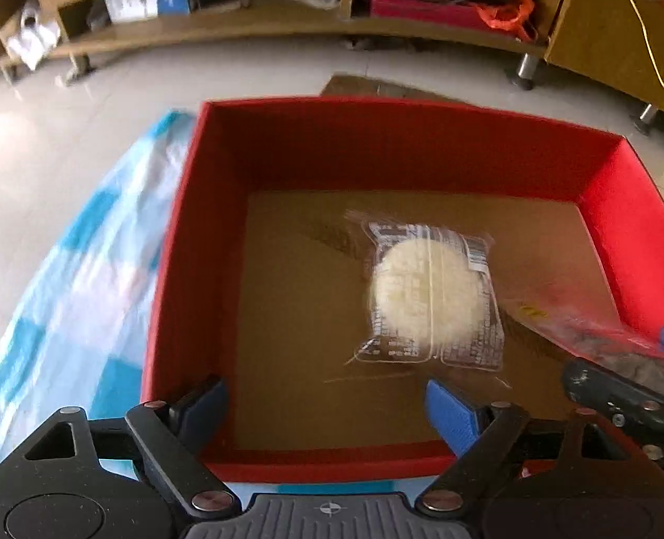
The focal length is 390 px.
The segment joining the surface at (583,376) and the surface at (484,496) has a length of 3.7 inches.
The camera depth at the surface at (481,346) is 6.3 inches.
Of the surface at (287,423) and the surface at (484,496), the more distant from the viewpoint is the surface at (287,423).
